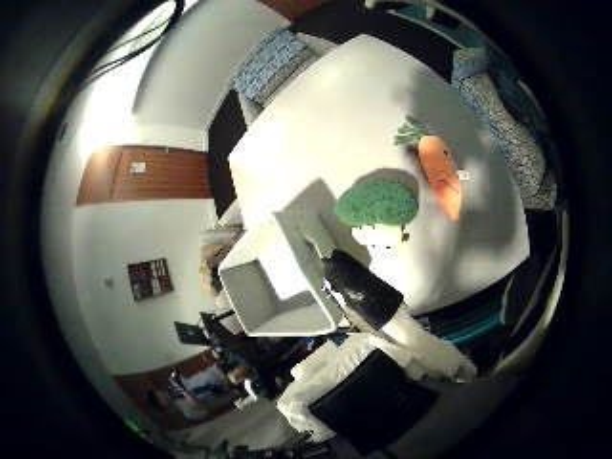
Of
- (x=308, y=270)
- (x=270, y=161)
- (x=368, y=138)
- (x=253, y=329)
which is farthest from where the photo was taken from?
(x=270, y=161)

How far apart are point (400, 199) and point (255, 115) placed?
3.900 ft

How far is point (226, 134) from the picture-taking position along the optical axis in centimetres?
233.2

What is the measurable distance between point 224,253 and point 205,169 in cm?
276.5

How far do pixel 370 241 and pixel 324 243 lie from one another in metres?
0.10

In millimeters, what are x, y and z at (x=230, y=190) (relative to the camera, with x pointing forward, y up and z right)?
(2223, 595, -1210)

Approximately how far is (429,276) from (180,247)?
2.94m

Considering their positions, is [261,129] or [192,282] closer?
[261,129]

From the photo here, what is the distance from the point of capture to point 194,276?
2.00 meters

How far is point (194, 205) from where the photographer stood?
2.36 meters

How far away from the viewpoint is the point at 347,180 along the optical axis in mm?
326

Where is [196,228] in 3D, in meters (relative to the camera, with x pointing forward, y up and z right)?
(2.284, -0.050, -1.968)

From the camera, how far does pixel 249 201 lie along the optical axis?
55.6 centimetres

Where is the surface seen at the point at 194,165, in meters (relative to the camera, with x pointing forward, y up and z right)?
(2.526, 1.320, -2.370)

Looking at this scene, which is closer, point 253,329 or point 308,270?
point 308,270

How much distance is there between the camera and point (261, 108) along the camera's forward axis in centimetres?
100.5

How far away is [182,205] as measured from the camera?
2.18 m

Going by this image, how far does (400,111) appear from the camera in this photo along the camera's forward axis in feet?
0.75

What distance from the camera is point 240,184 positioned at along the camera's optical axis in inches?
23.35

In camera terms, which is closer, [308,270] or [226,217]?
[308,270]

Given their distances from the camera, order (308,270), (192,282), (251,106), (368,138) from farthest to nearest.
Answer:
1. (192,282)
2. (251,106)
3. (368,138)
4. (308,270)

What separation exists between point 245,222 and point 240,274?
0.22 meters

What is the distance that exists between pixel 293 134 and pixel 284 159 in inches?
3.36
